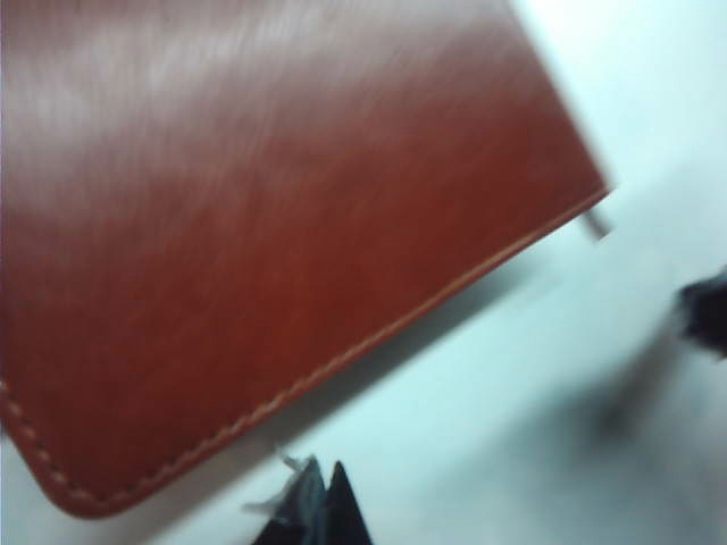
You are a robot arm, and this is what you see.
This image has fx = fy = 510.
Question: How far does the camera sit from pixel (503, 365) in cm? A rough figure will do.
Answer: 17 centimeters.

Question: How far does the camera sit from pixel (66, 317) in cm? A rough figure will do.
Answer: 10 centimeters.

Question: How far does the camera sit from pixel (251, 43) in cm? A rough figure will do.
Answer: 12 centimeters.

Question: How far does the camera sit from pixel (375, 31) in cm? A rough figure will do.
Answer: 14 centimeters.

